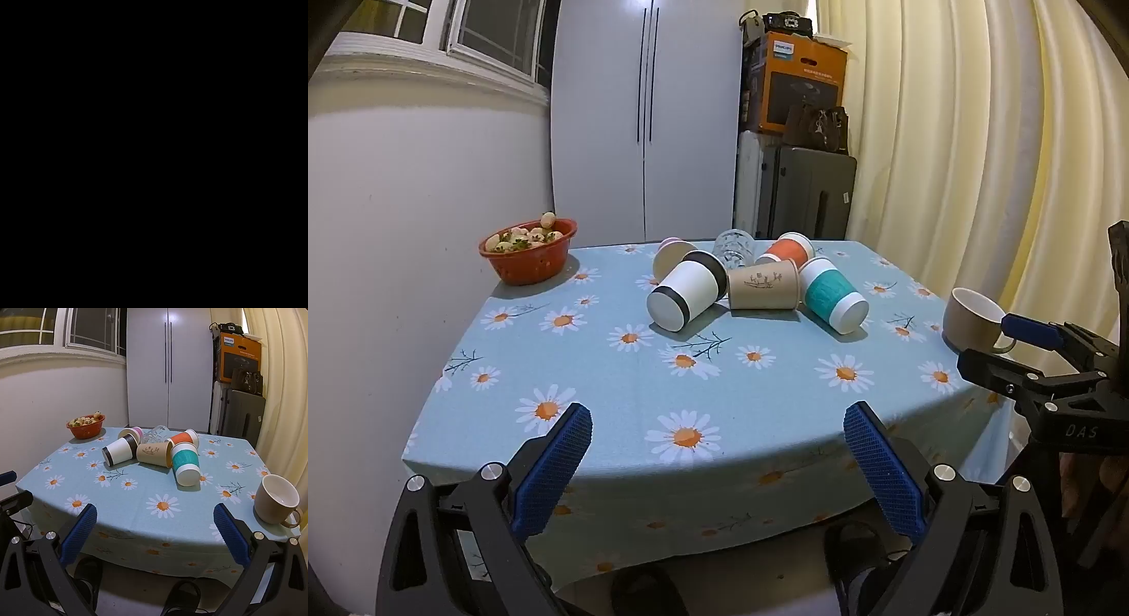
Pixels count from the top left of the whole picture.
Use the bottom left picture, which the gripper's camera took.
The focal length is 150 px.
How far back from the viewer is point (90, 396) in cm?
104.8

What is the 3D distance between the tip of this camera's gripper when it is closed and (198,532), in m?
0.145

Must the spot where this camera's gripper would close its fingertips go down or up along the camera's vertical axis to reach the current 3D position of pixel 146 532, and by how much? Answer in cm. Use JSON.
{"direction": "down", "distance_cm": 7.9}

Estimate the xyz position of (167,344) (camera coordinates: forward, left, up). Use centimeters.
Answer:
(124.0, -14.7, 131.9)

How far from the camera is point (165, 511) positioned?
0.266 m

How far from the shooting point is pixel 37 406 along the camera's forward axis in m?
0.564

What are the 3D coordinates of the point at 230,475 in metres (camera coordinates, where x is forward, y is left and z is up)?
(0.356, -0.208, -0.035)

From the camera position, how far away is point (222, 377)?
1.106 meters

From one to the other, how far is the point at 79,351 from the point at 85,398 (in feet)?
1.290

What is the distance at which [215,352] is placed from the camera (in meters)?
1.169

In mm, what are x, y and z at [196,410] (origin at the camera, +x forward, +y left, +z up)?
(1582, -499, 605)

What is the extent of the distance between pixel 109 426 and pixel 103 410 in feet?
0.636

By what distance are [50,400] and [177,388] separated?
131.0 cm

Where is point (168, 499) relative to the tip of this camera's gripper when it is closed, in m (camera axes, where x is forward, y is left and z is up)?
(0.165, -0.028, -0.037)

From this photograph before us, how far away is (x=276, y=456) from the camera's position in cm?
82.8

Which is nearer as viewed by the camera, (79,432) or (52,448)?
(79,432)

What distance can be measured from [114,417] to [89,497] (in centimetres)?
137.2

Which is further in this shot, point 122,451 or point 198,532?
point 122,451

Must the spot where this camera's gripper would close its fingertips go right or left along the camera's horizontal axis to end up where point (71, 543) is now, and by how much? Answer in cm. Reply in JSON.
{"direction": "left", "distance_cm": 4.8}

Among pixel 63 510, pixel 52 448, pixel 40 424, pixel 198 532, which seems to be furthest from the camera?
pixel 52 448

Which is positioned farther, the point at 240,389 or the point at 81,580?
the point at 240,389

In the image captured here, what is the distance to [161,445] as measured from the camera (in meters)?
0.368

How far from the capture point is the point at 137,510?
0.268m

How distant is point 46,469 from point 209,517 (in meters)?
0.489

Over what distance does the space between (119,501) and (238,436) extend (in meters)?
1.208

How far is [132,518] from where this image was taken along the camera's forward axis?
251 mm

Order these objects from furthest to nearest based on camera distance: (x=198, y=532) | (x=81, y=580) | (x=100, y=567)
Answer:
(x=100, y=567)
(x=81, y=580)
(x=198, y=532)
